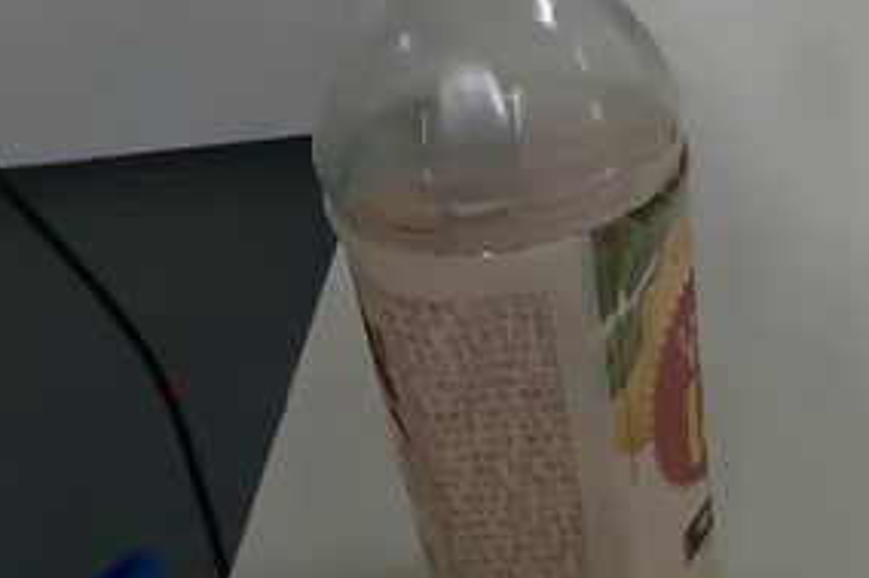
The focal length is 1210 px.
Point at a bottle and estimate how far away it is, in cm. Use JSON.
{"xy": [524, 279], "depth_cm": 20.1}
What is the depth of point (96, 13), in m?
1.883
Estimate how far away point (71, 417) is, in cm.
157.9
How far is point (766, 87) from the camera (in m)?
0.540
